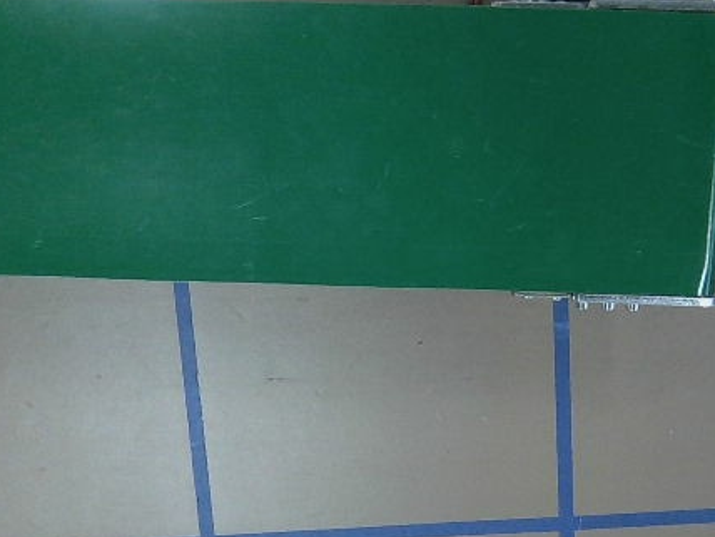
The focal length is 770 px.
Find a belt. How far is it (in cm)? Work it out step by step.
Pixel: (321, 138)
Edge pixels: (320, 4), (320, 283)
Apparent size = 283 - 4 = 279 px
Actual size ≈ 14.8 cm
Distance = focal length * actual size / apparent size = 770 * 14.8 / 279 = 40.8 cm
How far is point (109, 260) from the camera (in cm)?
43.1
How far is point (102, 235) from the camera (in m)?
0.429
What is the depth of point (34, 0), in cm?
41.0
